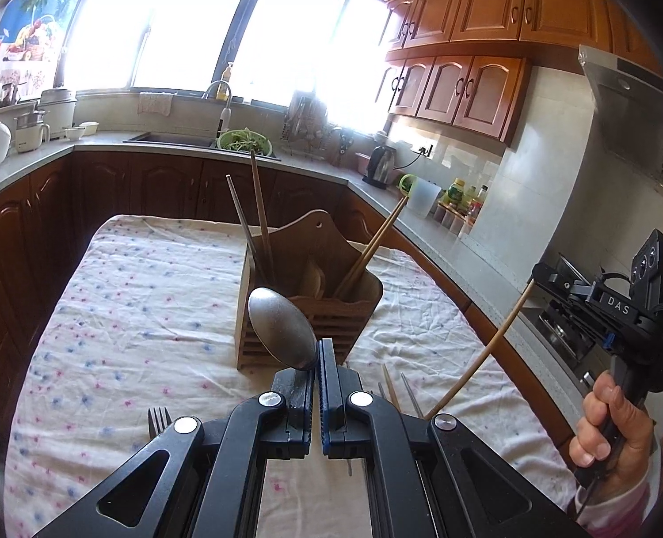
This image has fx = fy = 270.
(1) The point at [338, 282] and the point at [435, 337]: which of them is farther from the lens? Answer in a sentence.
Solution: From the camera's viewpoint, the farther of the point at [338, 282] and the point at [435, 337] is the point at [435, 337].
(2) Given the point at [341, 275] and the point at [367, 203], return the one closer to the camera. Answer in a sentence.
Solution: Between the point at [341, 275] and the point at [367, 203], the lens is nearest to the point at [341, 275].
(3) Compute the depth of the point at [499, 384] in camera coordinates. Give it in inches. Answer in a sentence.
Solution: The range from the camera to the point at [499, 384] is 16 in.
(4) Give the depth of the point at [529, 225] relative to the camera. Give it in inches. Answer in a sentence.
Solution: Along the camera's viewing axis, the point at [529, 225] is 30 in out.
